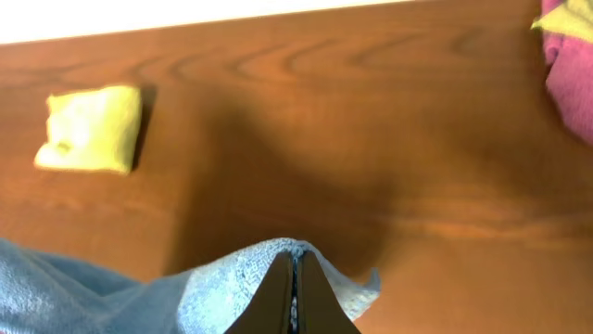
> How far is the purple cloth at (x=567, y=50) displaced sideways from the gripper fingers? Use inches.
right 12.2
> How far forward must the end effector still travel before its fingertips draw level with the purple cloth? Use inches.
11.6
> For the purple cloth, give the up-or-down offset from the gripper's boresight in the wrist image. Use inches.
up 1.9
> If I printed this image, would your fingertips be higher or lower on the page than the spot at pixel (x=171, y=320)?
higher
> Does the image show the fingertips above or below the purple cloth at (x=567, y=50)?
below
